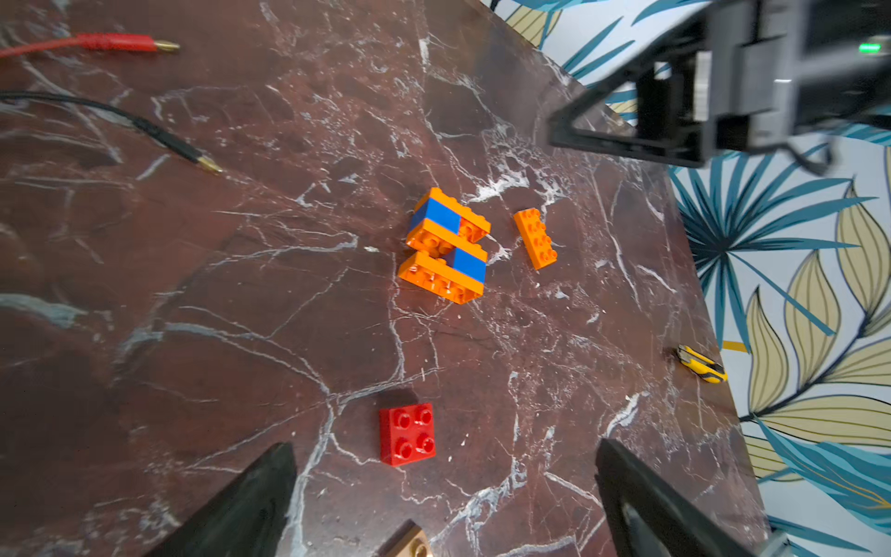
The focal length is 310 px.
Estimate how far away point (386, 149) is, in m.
0.28
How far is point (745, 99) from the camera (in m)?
0.14
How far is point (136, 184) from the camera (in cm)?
17.5
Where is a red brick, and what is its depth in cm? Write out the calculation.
Location: (408, 435)
Opposite edges: (380, 437), (434, 433)
Size in the image = sqrt((434 - 380)^2 + (437 - 433)^2) = 54 px
True size: about 3.6 cm
Depth = focal length * true size / size in the image = 310 * 3.6 / 54 = 20.7 cm
